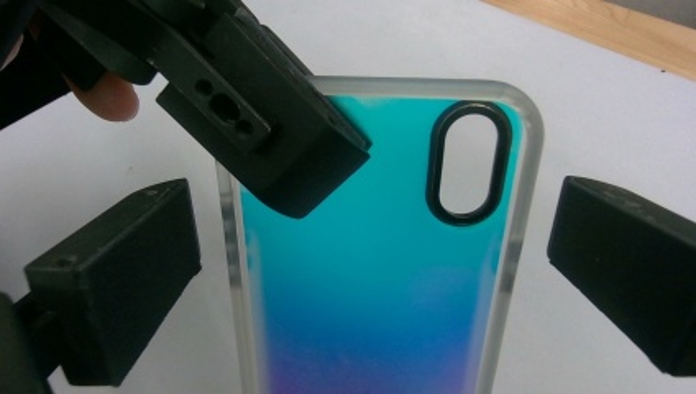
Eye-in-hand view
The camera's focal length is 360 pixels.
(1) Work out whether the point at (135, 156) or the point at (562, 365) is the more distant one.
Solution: the point at (135, 156)
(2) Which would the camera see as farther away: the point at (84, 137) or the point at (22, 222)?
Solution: the point at (84, 137)
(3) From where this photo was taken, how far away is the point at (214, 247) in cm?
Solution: 25.0 cm
